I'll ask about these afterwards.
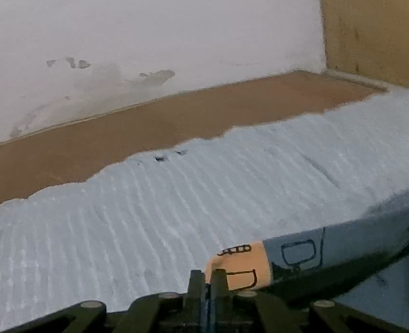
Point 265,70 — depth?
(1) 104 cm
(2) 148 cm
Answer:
2
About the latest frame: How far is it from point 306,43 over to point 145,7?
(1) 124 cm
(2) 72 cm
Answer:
2
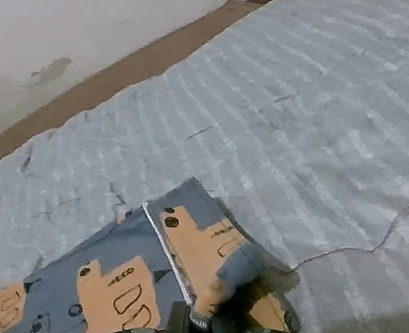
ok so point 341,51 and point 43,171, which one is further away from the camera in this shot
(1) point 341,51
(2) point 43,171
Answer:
2
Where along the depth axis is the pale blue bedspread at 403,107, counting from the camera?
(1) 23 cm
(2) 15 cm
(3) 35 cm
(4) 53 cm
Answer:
1
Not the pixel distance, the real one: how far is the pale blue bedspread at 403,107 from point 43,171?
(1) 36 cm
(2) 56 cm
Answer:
1
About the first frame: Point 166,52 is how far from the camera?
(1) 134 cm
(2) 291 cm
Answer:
1
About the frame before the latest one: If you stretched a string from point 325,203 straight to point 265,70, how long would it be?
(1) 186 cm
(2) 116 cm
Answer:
2
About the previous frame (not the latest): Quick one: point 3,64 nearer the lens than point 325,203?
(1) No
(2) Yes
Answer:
1
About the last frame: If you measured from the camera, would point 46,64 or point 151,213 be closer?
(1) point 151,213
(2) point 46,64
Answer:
1
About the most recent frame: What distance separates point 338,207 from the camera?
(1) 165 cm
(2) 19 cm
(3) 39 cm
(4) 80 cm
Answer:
2
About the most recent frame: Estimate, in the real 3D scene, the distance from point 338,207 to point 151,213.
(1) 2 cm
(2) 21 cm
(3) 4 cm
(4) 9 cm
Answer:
4
